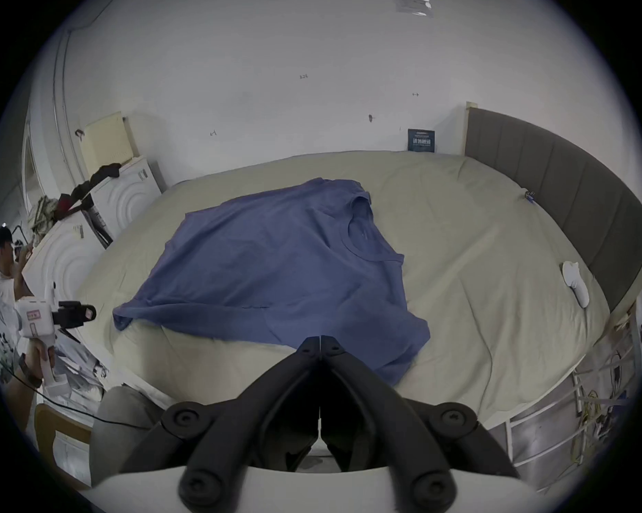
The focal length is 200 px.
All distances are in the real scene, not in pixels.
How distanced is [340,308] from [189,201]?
85.2 centimetres

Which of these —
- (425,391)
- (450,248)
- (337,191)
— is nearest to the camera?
(425,391)

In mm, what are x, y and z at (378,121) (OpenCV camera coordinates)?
(327, -762, 905)

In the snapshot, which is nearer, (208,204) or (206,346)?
(206,346)

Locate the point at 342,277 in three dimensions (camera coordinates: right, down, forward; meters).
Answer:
(0.037, 0.036, 0.331)

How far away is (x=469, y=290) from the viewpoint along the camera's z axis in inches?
10.65

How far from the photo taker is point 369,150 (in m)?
0.938

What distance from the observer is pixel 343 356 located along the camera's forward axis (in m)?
0.085

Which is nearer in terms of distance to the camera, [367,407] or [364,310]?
[367,407]

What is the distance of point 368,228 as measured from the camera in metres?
0.413

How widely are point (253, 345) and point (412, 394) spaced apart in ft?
0.759

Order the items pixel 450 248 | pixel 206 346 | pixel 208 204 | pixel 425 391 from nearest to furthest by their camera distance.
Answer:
pixel 425 391 → pixel 206 346 → pixel 450 248 → pixel 208 204

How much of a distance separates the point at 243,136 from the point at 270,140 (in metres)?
0.181

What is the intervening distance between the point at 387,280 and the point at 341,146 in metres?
0.989

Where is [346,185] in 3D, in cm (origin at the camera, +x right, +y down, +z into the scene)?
(7.6, -20.9, 54.3)

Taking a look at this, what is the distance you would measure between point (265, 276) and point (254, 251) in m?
0.078

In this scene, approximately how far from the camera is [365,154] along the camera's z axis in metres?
0.885

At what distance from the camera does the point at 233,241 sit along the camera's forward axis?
438 millimetres

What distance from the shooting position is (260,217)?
0.490m

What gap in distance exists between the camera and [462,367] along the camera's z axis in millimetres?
190

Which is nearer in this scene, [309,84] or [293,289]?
[293,289]

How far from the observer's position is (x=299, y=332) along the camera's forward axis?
26.2 centimetres

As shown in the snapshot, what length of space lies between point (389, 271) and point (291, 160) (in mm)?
872
